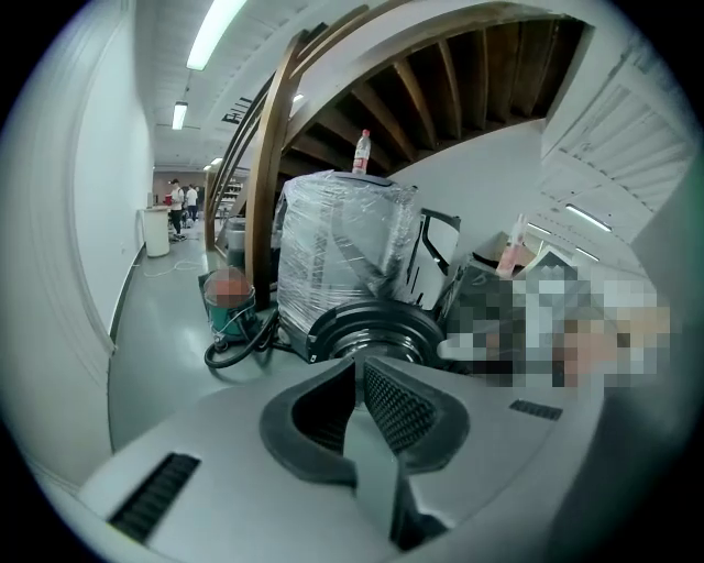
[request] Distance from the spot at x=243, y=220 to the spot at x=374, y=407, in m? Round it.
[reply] The distance is about 1.67 m.
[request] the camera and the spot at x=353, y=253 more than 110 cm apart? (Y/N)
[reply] N.
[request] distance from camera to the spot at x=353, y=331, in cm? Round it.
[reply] Close to 49 cm.
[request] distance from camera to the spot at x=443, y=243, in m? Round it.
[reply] The spot at x=443, y=243 sits about 1.25 m away.
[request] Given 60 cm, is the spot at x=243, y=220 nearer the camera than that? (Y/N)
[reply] N.
